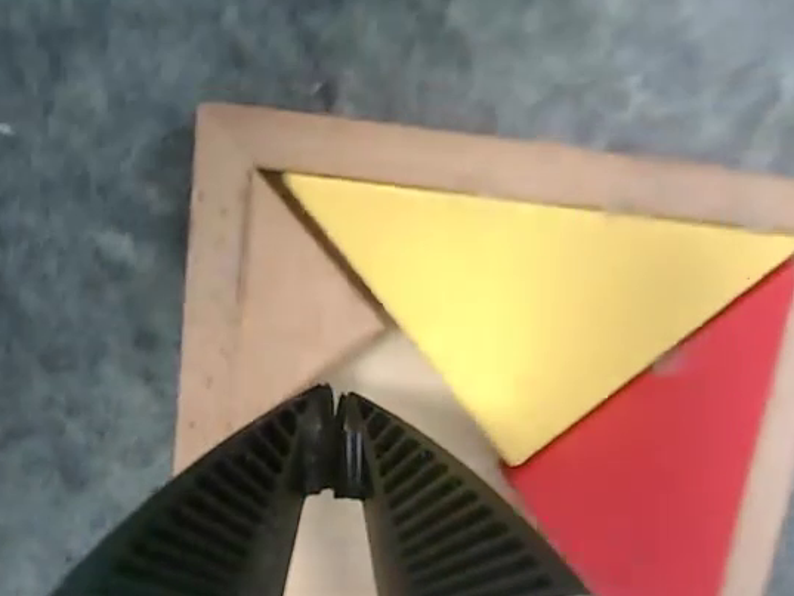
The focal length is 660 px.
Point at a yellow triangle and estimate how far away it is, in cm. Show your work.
Location: (537, 306)
Opposite edges: (511, 463), (543, 206)
Size in pixels = √((543 − 511)² + (463 − 206)²) = 259 px
Physical size ≈ 5.1 cm
Distance from the camera = focal length × physical size / size in pixels = 660 × 5.1 / 259 = 13.0 cm
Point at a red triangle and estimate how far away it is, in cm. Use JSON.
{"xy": [635, 494], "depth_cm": 13.7}
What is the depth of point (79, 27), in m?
0.112
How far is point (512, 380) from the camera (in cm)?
13.1
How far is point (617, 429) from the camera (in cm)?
13.4
